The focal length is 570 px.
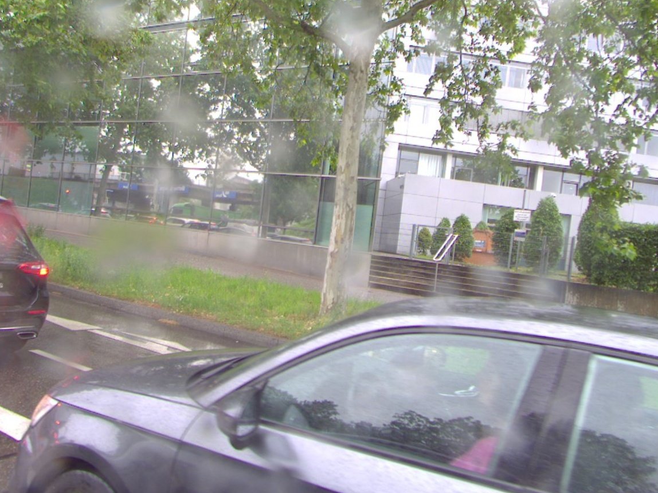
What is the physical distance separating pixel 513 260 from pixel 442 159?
77.9 feet

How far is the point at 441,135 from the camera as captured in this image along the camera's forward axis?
12265 millimetres

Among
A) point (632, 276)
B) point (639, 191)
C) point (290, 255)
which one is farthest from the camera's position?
point (290, 255)

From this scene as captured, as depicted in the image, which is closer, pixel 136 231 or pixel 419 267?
pixel 419 267

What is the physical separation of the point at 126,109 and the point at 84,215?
9.47 metres

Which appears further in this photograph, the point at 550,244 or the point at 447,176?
the point at 447,176

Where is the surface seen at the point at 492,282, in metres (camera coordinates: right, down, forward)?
(5.21, 1.10, 18.26)

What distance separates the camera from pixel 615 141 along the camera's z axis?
28.0ft

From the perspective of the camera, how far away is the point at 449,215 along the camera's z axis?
3816cm

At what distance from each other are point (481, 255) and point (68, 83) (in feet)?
76.4

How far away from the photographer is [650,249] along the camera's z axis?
15587mm

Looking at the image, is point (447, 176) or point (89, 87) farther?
point (447, 176)

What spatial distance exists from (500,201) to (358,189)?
3061 cm

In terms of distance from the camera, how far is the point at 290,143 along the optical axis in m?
32.5

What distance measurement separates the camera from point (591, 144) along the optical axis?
9.80 m

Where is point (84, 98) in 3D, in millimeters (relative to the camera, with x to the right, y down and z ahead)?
(-8995, -5267, 20526)

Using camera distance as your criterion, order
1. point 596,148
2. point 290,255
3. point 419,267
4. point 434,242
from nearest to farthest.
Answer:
point 596,148
point 419,267
point 290,255
point 434,242

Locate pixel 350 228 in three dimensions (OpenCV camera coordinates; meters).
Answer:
(0.37, -0.31, 10.02)

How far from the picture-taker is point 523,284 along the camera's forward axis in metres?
18.1

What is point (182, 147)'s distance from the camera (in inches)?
1347

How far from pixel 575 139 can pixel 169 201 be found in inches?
753

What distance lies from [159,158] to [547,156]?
96.9ft

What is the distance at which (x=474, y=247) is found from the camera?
109 feet
